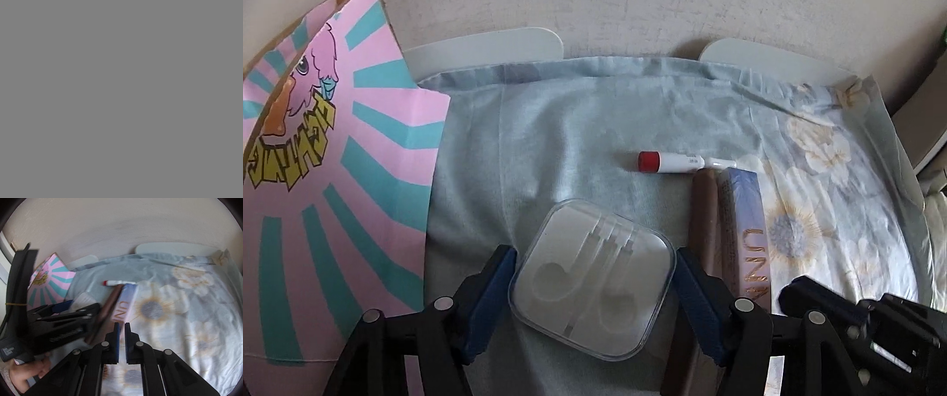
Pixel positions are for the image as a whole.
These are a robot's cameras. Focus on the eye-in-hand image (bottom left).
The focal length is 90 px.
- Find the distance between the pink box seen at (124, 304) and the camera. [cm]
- 12.2 cm
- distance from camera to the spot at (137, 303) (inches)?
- 5.0 in
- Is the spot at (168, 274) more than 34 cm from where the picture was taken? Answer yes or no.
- no
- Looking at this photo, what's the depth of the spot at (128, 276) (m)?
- 0.156 m
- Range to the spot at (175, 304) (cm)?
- 11.1 cm
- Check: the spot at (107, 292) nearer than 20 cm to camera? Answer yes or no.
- yes
